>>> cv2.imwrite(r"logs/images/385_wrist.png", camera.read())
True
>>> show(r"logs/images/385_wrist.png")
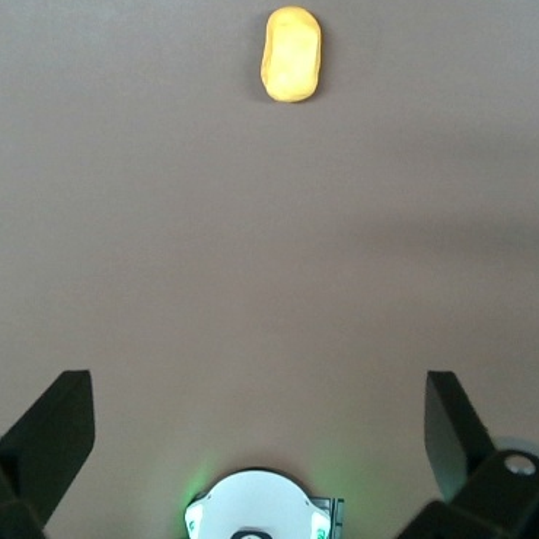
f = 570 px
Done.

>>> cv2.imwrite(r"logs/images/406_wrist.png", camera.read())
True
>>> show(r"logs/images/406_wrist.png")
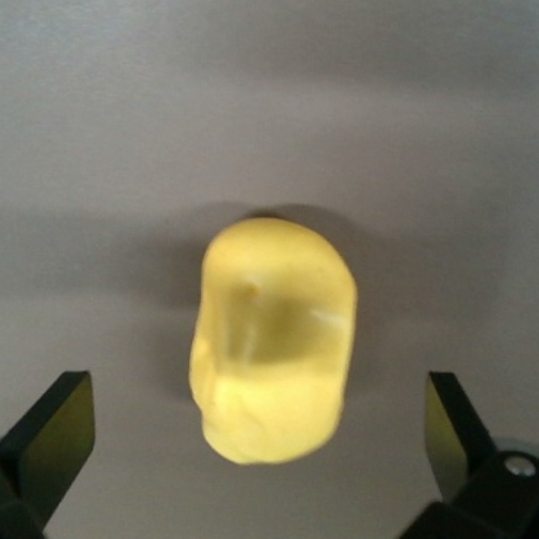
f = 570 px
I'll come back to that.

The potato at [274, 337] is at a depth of 167 millimetres.
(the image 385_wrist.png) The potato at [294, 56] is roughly 57 millimetres across.
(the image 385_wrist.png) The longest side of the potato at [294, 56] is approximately 92 millimetres.
